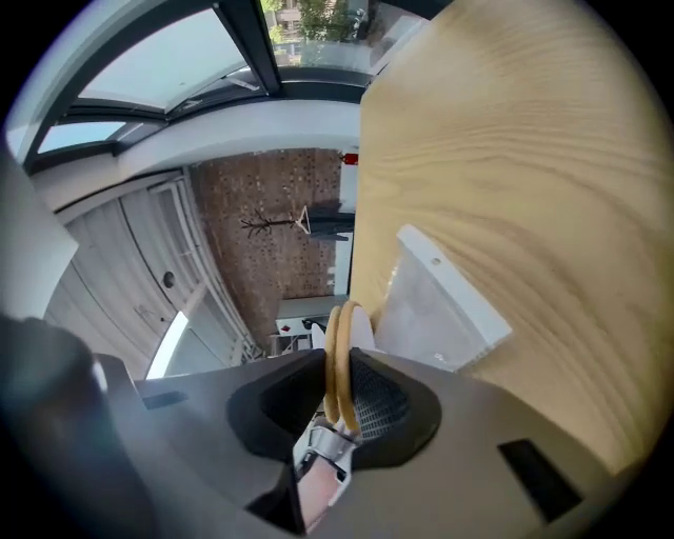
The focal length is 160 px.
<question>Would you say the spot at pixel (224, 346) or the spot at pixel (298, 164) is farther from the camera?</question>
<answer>spot at pixel (224, 346)</answer>
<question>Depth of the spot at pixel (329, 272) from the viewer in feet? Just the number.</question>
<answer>9.6</answer>
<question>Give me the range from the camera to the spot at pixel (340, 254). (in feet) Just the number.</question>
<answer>9.0</answer>
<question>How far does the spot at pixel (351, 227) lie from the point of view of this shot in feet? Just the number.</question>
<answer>7.3</answer>
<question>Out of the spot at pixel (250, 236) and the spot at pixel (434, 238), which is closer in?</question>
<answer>spot at pixel (434, 238)</answer>
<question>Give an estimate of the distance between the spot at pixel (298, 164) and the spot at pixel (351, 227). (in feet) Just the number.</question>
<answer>3.7</answer>
